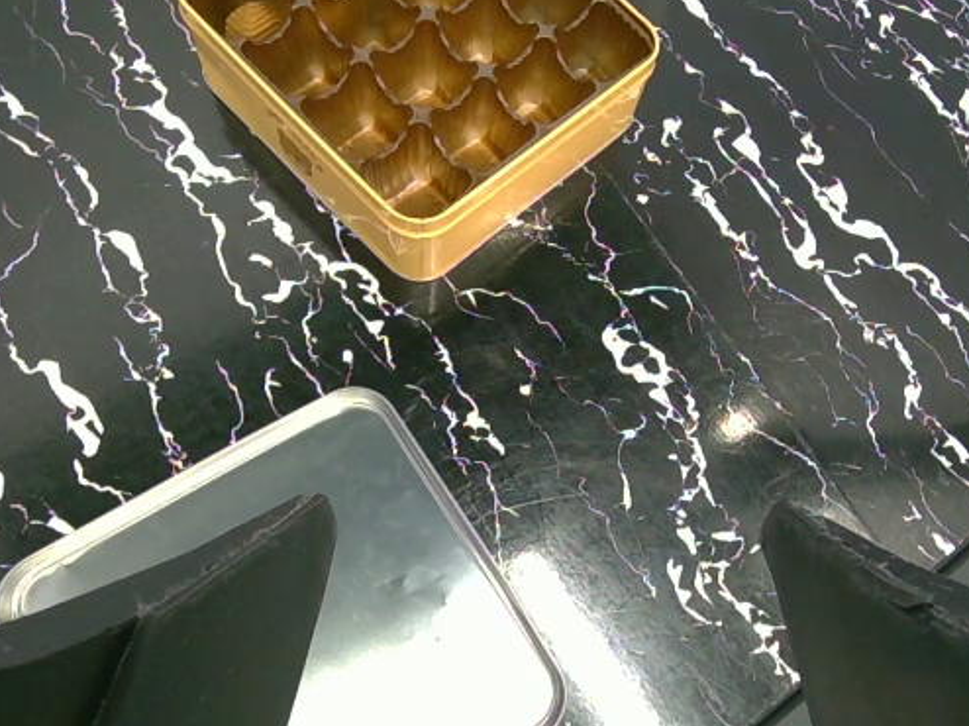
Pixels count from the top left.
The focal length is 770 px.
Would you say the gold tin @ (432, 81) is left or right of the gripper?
Left
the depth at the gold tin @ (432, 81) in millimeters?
401 mm
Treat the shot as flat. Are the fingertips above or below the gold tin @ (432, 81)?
Below
